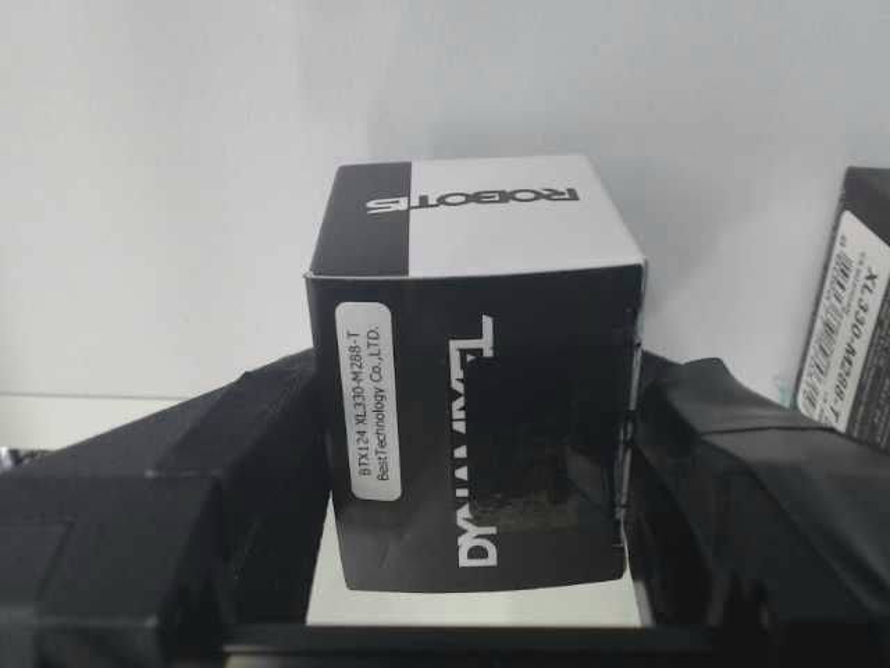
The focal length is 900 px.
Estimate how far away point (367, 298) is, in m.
0.124
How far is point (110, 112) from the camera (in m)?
0.180
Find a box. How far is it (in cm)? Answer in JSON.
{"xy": [474, 285], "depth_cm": 12.3}
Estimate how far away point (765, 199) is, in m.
0.179
